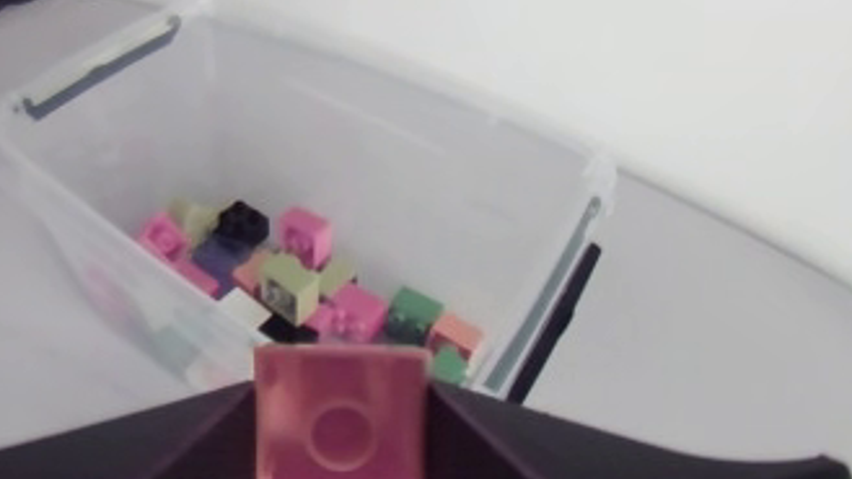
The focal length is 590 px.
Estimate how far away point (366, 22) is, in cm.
60.1
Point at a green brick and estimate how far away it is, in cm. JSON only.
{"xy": [288, 286], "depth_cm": 34.3}
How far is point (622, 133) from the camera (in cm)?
52.8
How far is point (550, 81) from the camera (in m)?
0.54
